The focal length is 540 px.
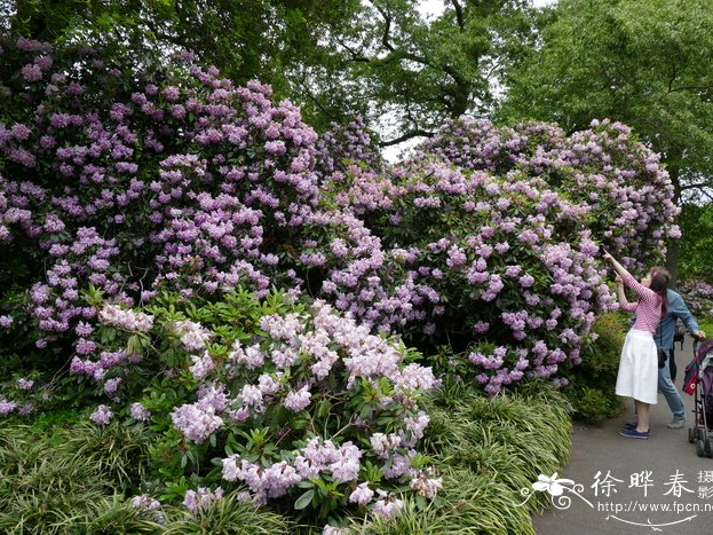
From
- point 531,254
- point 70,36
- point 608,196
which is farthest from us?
point 608,196

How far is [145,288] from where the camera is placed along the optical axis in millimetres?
5351

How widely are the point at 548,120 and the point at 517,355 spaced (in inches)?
370

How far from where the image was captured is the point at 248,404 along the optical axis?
3.07 metres

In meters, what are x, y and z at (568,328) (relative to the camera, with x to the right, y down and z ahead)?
(2.27, 0.65, 5.74)

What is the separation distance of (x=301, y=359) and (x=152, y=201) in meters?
2.90

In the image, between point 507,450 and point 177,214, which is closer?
point 507,450

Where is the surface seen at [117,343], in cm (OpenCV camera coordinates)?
(-183, 58, 409)

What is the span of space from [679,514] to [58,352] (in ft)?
17.0

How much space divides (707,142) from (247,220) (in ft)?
35.9

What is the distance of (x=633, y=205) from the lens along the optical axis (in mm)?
8579

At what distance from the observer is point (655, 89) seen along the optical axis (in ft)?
39.3

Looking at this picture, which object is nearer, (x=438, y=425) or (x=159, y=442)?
(x=159, y=442)

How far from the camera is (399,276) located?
5647mm

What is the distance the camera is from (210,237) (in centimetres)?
506

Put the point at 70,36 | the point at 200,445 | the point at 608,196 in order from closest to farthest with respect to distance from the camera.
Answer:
the point at 200,445 → the point at 70,36 → the point at 608,196

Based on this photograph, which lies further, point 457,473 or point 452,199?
point 452,199

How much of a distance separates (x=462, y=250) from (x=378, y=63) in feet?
37.9

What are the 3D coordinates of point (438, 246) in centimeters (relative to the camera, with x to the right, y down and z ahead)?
(91, -23, 590)

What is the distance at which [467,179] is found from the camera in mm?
6687

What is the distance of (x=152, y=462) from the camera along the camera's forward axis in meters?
3.42

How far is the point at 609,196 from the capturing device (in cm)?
813

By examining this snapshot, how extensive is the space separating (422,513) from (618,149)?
7979mm
